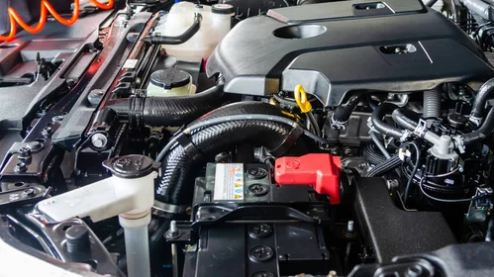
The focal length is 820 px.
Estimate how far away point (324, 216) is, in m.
1.274
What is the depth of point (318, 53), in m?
1.435
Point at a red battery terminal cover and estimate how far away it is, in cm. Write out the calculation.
Location: (312, 173)
Opposite edges: (276, 164), (340, 180)
Size in pixels = sqrt((340 - 276)**2 + (180 - 164)**2) = 66 px
True size ~ 10.6 cm
Depth = focal length * true size / size in pixels = 820 * 10.6 / 66 = 131.7 cm
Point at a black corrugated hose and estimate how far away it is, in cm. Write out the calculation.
Location: (217, 144)
Opposite edges: (156, 185), (280, 109)
Size in pixels = sqrt((280 - 156)**2 + (185 - 109)**2) = 145 px
True size ~ 24.9 cm
Depth = focal length * true size / size in pixels = 820 * 24.9 / 145 = 140.8 cm
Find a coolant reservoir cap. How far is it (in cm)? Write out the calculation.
Location: (131, 166)
Opposite edges: (103, 165), (159, 165)
Size in pixels = 159 - 103 = 56 px
True size ~ 8.3 cm
Depth = focal length * true size / size in pixels = 820 * 8.3 / 56 = 121.5 cm
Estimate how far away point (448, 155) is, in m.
1.317
